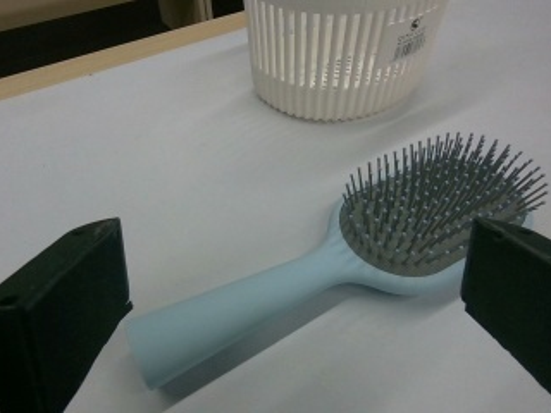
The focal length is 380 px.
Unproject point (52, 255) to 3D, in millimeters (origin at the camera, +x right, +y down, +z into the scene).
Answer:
(-45, 10, 74)

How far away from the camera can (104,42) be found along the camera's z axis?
189.5 centimetres

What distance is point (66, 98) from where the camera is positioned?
0.323 meters

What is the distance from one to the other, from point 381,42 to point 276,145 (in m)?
0.099

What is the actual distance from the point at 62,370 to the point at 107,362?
121 millimetres

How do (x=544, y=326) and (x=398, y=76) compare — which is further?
(x=398, y=76)

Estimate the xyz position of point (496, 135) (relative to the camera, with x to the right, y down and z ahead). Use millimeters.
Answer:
(173, -56, 296)

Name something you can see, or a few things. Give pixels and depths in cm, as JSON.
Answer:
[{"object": "hairbrush", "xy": [348, 265], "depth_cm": 19.0}, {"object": "white slatted basket", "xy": [340, 59], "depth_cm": 24.2}]

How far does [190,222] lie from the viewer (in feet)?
0.756

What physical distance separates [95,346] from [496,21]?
20.81 inches

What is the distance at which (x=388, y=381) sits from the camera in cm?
16.8

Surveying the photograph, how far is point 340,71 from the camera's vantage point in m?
0.249

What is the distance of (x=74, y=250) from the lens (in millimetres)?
76

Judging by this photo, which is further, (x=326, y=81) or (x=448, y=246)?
(x=326, y=81)

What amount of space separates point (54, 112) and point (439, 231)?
0.308 meters

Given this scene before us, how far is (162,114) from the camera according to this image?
0.306 metres

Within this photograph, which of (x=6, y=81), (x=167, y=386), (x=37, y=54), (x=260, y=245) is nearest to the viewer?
(x=167, y=386)

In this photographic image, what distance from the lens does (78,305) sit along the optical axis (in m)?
0.071
